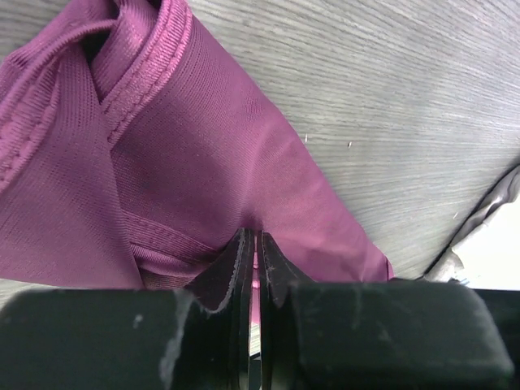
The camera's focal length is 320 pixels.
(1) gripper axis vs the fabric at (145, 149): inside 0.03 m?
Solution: No.
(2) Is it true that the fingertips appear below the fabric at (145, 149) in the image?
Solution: Yes.
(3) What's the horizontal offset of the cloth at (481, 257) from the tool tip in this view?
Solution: 11.2 in to the right.
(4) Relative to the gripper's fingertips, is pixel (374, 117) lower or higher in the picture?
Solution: Higher.
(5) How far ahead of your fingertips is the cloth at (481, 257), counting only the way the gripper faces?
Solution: 4.4 in.
